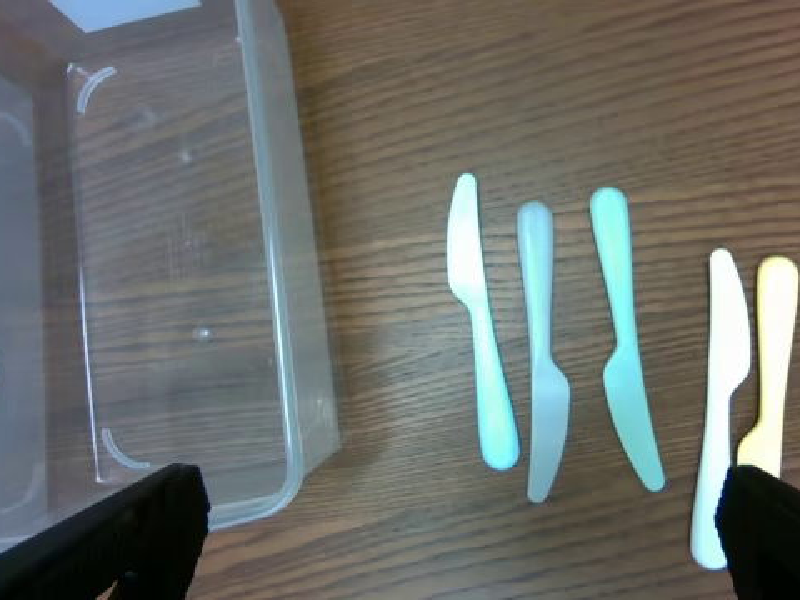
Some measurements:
If this image were projected onto a see-through screen, is the container at (x=115, y=165) on the left or right for viewers on the projector's side?
=> left
If the container at (x=115, y=165) gets towed away from the middle of the image, which side goes first, left or right?
=> left
